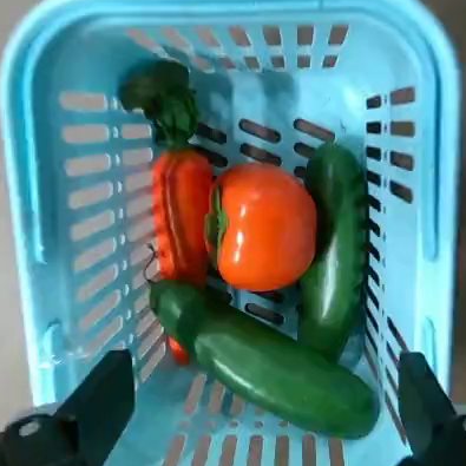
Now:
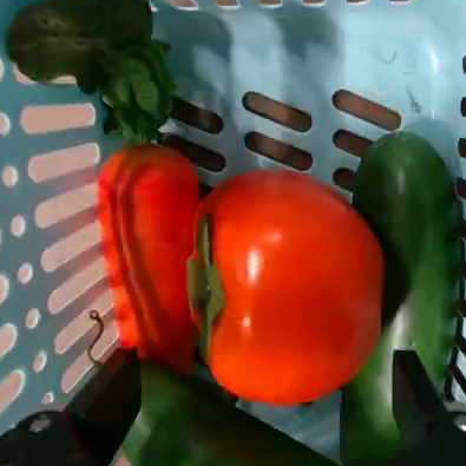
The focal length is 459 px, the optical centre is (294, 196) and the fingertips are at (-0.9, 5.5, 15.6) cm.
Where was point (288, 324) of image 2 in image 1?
[262, 242]
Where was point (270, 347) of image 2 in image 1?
[252, 257]
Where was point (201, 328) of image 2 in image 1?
[212, 253]
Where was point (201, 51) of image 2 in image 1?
[214, 95]
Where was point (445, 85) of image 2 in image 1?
[358, 115]
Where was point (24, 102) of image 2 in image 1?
[123, 121]
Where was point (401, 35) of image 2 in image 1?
[333, 86]
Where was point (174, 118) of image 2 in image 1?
[197, 134]
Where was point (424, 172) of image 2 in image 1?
[343, 165]
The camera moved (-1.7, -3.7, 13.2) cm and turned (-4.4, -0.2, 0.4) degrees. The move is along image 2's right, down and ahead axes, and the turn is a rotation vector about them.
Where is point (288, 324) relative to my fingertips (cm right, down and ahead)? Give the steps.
Same point in image 1: (262, 242)
Lens distortion: small
With the camera's turn undone = (262, 242) rotated by (4.4, 0.2, -0.4) degrees = (264, 207)
Shift in y = 207 - 324 = -117 px
Pixels from centre = 207 - 196 = 11 px
Depth = (focal length × move down - pixels from centre × move ahead) / shift = (459 × (-3.7) - 11 × 13.2) / (-117) = (-1698.3 - 145.2) / (-117) = -1843.5 / (-117) = 15.8 cm
Right of the camera = (x - centre x) × depth / focal length = (288 - 294) × 15.8 / 459 = -0.2 cm
Down from the camera = (y - centre y) × depth / focal length = (324 - 196) × 15.8 / 459 = 4.4 cm
From the fingertips = (right, down, depth) - fingertips = (-0.2, 4.4, 15.8) - (-0.9, 5.5, 15.6) = (0.7, -1.1, 0.2) cm
If I closed now, would that point be between the fingertips? maybe
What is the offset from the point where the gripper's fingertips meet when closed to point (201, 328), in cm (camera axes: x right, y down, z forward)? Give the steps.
Same point in image 1: (212, 253)
Lens distortion: small
With the camera's turn undone = (212, 253) rotated by (4.4, 0.2, -0.4) degrees = (214, 218)
Shift in y = 218 - 328 = -110 px
Pixels from centre = 218 - 196 = 22 px
Depth = (focal length × move down - pixels from centre × move ahead) / shift = (459 × (-3.7) - 22 × 13.2) / (-110) = (-1698.3 - 290.4) / (-110) = -1988.7 / (-110) = 18.1 cm
Right of the camera = (x - centre x) × depth / focal length = (201 - 294) × 18.1 / 459 = -3.7 cm
Down from the camera = (y - centre y) × depth / focal length = (328 - 196) × 18.1 / 459 = 5.2 cm
From the fingertips = (right, down, depth) - fingertips = (-3.7, 5.2, 18.1) - (-0.9, 5.5, 15.6) = (-2.8, -0.3, 2.5) cm
If I closed now, would that point be between the fingertips? no
